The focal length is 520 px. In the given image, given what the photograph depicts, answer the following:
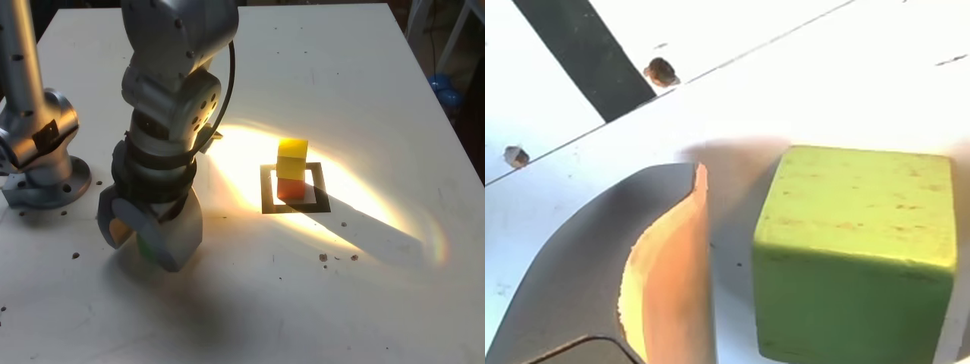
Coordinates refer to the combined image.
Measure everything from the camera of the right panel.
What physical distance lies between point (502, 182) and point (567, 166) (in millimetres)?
31

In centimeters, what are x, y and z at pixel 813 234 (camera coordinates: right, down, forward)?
(1.8, 1.1, 10.9)

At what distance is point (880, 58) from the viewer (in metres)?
0.12

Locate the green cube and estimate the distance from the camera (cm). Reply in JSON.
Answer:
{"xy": [855, 259], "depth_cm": 10.4}

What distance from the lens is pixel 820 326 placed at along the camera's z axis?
0.385 feet

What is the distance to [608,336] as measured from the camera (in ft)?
0.24

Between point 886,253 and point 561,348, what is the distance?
0.06 meters

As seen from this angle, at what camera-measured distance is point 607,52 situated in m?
0.14

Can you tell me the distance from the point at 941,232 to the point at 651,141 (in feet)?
0.27

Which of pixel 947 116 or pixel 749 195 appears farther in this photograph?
pixel 749 195

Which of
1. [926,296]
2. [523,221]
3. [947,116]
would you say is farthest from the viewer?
[523,221]

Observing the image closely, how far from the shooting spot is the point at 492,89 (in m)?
0.16

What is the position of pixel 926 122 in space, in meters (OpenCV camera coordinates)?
(0.047, -0.014, 0.126)

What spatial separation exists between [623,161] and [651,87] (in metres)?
0.03

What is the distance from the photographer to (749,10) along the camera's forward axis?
0.400 feet

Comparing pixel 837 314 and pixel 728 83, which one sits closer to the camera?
pixel 837 314

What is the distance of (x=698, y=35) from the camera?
12.9 cm

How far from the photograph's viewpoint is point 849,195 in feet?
0.39
